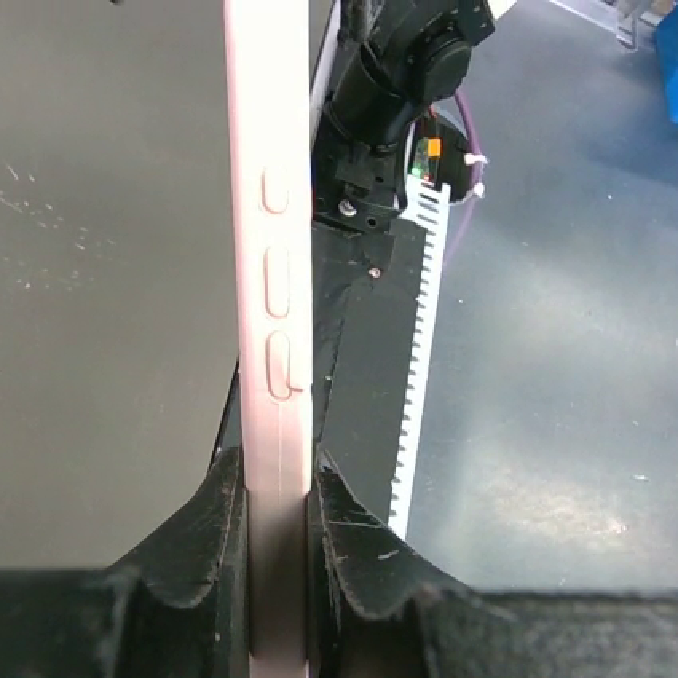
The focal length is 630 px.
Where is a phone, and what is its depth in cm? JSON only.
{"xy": [265, 31], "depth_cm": 8.6}
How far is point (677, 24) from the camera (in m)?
0.624
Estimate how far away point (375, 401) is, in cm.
41.1
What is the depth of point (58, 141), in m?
0.408
